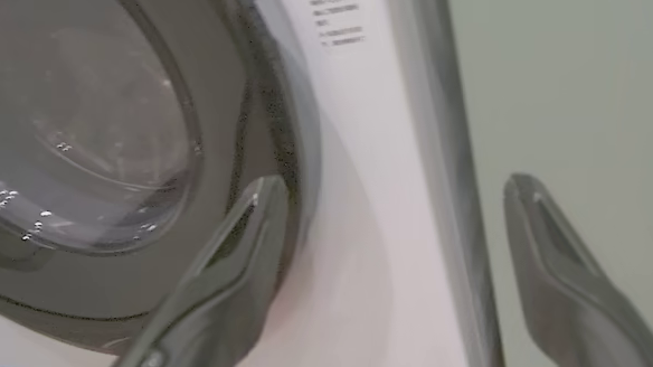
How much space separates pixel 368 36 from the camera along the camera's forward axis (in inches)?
13.65

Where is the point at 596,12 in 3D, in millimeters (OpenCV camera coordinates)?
(164, -104, 311)

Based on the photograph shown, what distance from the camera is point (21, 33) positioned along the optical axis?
479 mm

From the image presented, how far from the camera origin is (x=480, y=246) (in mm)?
454

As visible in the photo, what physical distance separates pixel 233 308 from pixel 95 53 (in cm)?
43.5

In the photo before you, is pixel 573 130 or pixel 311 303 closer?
pixel 573 130

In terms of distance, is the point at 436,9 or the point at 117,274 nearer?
the point at 436,9

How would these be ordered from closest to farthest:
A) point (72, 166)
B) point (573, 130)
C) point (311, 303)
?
point (573, 130) → point (311, 303) → point (72, 166)

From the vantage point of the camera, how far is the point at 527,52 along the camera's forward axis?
33.6 centimetres

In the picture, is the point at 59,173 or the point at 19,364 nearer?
the point at 59,173

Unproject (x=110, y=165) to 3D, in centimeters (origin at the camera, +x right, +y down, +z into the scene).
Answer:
(-20.0, -1.8, 53.7)

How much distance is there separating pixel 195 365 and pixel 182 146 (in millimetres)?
431

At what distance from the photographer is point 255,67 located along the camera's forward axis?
34.7 cm

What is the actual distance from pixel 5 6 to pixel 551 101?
0.435 meters

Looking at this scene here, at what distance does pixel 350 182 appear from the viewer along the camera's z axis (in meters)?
0.417

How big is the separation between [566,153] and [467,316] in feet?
0.595

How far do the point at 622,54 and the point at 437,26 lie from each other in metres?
0.119

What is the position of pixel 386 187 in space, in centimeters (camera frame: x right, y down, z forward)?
(4.5, 0.3, 41.0)

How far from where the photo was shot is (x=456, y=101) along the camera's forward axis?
1.271 feet

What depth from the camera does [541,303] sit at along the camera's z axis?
8.5 cm

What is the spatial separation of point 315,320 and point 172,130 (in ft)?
0.699

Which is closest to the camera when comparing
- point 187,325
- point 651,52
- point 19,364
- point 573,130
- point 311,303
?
point 187,325

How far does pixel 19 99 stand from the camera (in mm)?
531
